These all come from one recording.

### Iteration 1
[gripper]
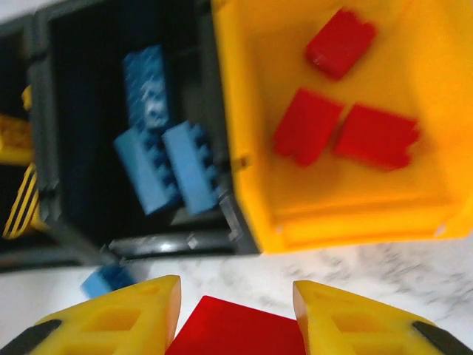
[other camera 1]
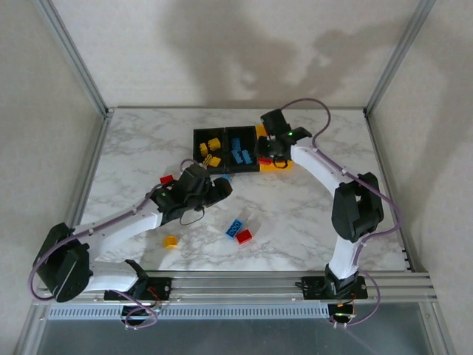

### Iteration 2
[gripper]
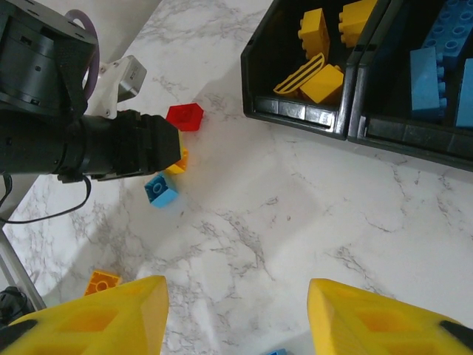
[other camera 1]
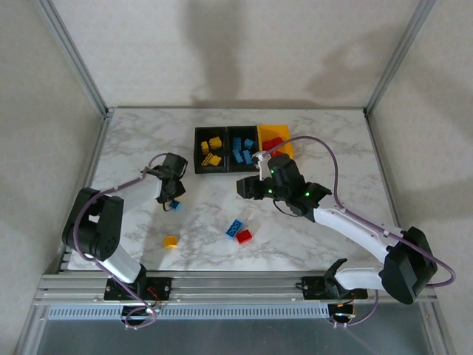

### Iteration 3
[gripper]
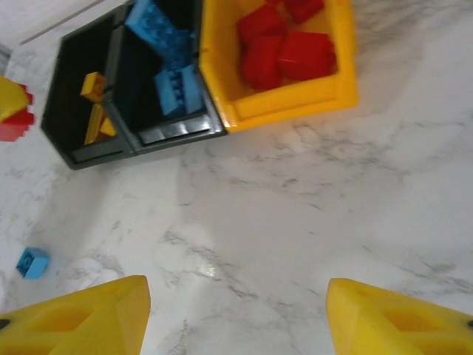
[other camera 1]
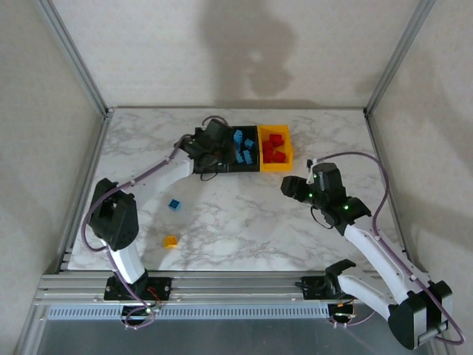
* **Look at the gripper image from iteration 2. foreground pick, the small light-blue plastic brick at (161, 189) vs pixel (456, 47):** Pixel (456, 47)
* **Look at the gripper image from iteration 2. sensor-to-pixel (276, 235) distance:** 11.3 inches
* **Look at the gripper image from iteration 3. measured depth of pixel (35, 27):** 25.1 inches
